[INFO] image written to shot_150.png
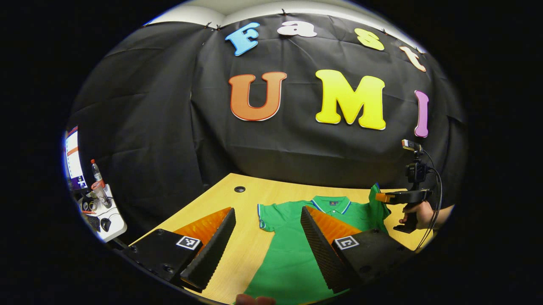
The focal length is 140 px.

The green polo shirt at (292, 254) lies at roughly 244 mm from the camera.
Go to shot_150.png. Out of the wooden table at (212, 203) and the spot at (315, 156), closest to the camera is the wooden table at (212, 203).
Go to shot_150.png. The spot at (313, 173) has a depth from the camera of 613 mm.
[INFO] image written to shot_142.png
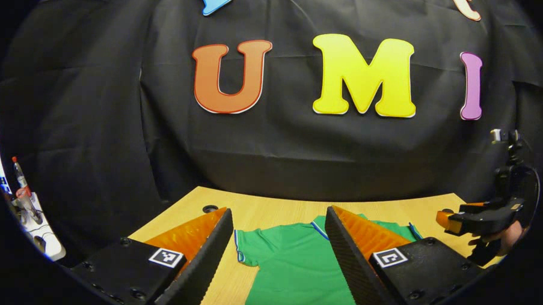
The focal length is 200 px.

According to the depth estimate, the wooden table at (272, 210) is 583 mm from the camera.
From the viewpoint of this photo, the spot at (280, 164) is 622 mm away.
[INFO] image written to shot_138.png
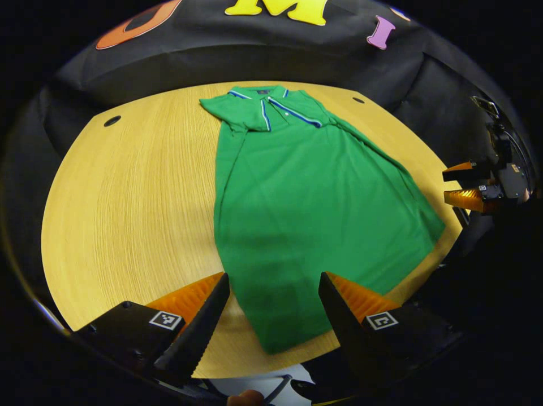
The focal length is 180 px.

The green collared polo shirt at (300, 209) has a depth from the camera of 203 mm.
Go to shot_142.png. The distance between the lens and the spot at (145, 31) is 525 mm.
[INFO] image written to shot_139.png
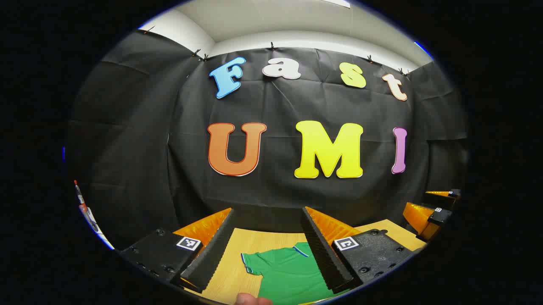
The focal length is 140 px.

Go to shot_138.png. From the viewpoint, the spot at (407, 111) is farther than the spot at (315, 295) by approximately 503 mm.
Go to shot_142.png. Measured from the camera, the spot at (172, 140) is 672 mm away.
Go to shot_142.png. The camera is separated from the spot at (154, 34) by 539 mm.
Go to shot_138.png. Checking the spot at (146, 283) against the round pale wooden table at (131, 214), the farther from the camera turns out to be the round pale wooden table at (131, 214).
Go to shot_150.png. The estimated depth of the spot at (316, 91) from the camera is 509 mm.
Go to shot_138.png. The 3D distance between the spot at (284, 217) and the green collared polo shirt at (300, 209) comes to 24 mm.
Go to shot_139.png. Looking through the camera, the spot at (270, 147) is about 599 mm away.
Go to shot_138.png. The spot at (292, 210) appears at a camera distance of 201 mm.
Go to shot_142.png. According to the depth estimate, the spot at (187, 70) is 605 mm from the camera.
